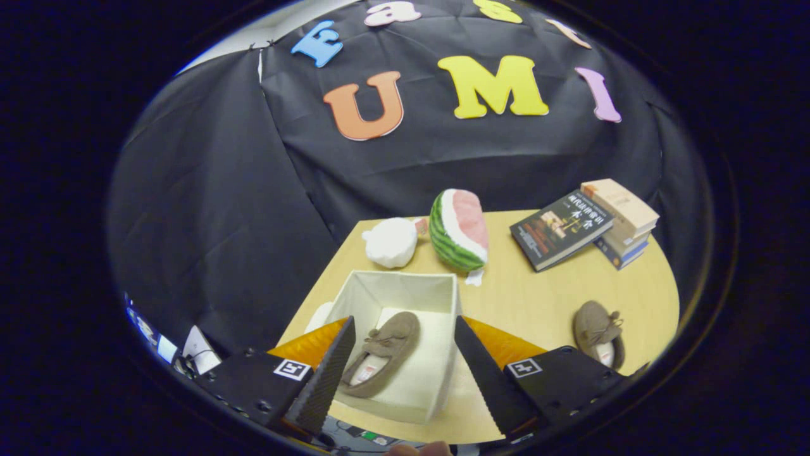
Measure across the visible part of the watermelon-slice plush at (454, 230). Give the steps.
Real span ≈ 13.7 cm
Opposite edges: (430, 235), (485, 225)
Span in pixels = √((485 − 430)² + (235 − 225)²) = 56 px
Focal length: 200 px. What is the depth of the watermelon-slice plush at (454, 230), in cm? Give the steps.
Depth = focal length × real span / span in pixels = 200 × 13.7 / 56 = 48.9 cm
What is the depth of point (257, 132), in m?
0.59
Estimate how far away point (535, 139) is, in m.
0.56
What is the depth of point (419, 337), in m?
0.36
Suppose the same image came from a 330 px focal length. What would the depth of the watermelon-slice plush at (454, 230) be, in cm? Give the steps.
Depth = focal length × real span / span in pixels = 330 × 13.7 / 56 = 80.7 cm
